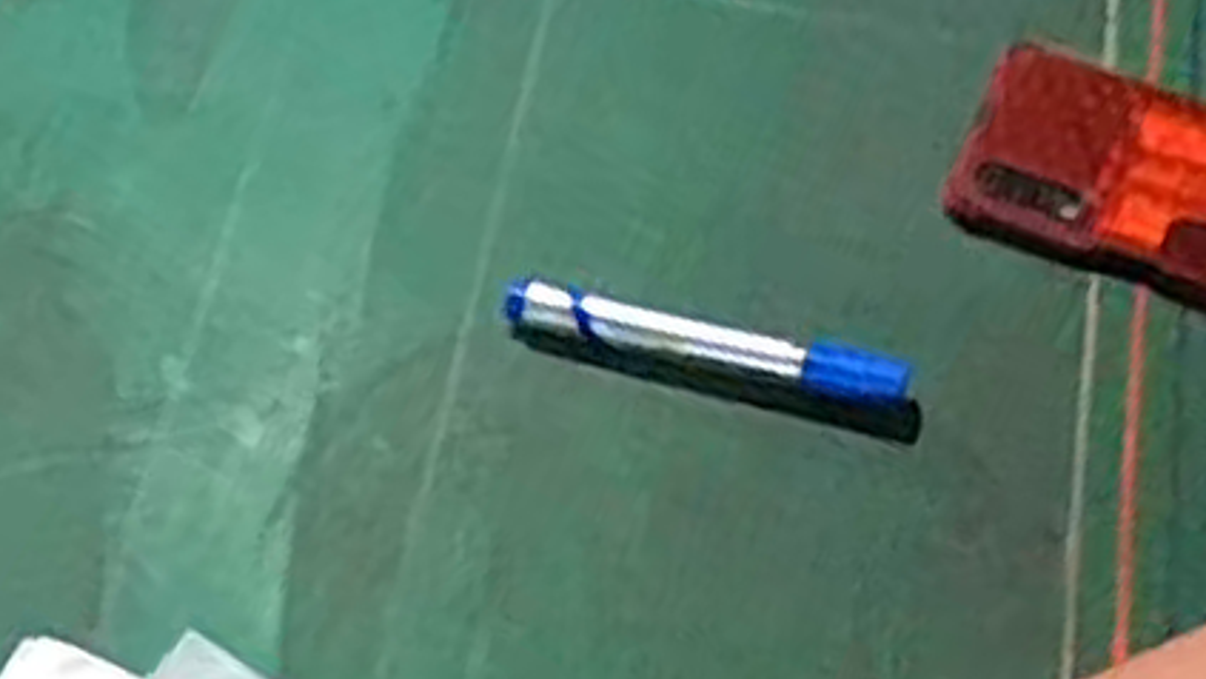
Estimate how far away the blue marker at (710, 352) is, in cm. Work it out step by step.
Opposite edges: (503, 308), (914, 398)
Physical size parallel to the image plane ≈ 14.0 cm
Apparent size = √((914 − 503)² + (398 − 308)²) = 421 px
Focal length ≈ 1830 px
Distance = focal length × physical size / apparent size = 1830 × 14.0 / 421 = 60.9 cm
